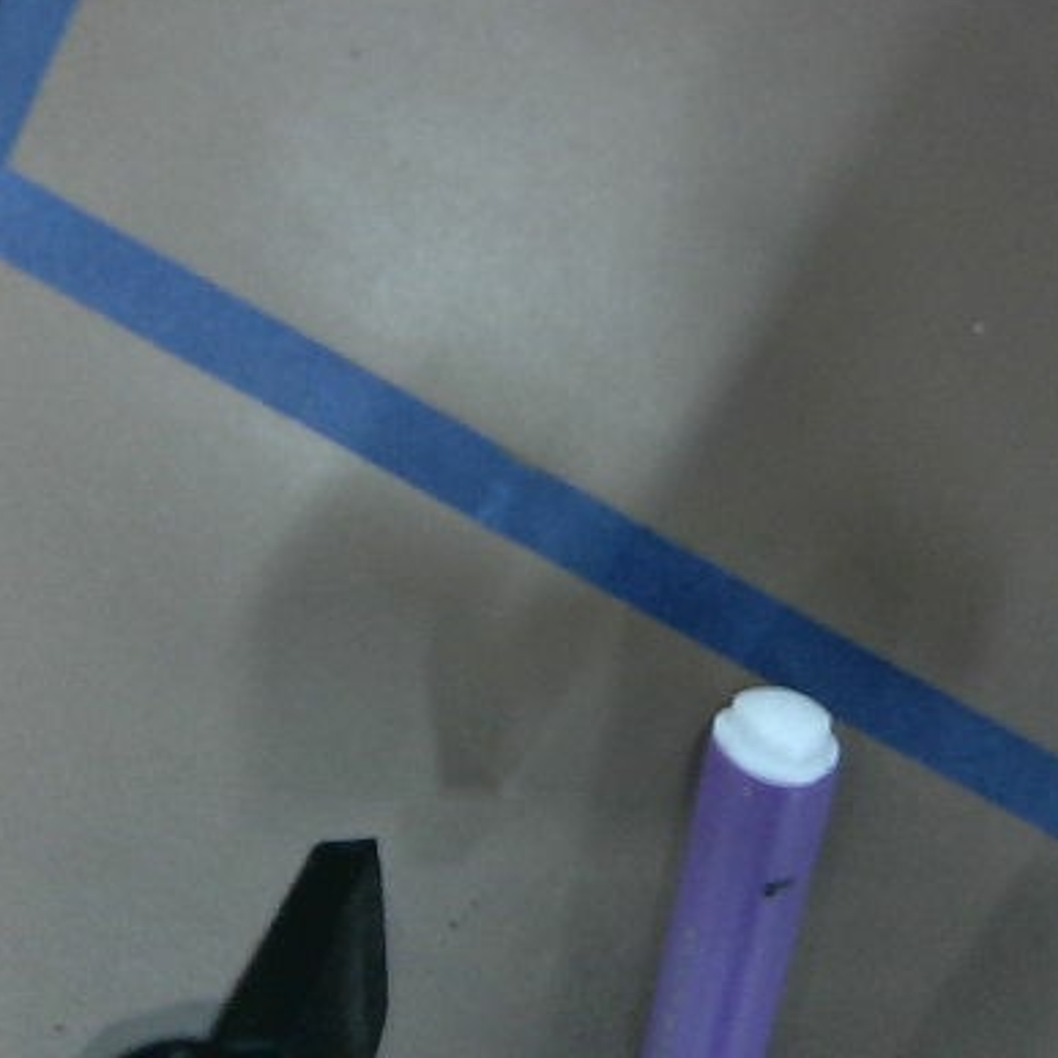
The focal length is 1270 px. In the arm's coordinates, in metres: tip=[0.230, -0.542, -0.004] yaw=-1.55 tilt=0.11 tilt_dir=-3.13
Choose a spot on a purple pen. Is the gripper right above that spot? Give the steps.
Purple pen: pixel (744, 909)
Going straight down, the gripper lands at: (761, 861)
Gap right in the image ≈ -0.002 m
Gap up in the image ≈ -0.001 m
Image right, in the arm's axes = (cos(yaw), sin(yaw)) = (cos(-1.55), sin(-1.55)) = (0.021, -1.000)
Image up, in the arm's axes = (-sin(yaw), cos(yaw)) = (1.000, 0.021)
Move = gap right · image right + gap up · image up = -0.002 · (0.021, -1.000) + (-0.001) · (1.000, 0.021) = (-0.001, 0.002) m
New position = tip + move = (0.230, -0.542) + (-0.001, 0.002) = (0.229, -0.540) m
Distance to move = √((-0.001)² + 0.002²) = 0.002 m
Lined up (within 0.02 m)? 0.002 < 0.02, so yes
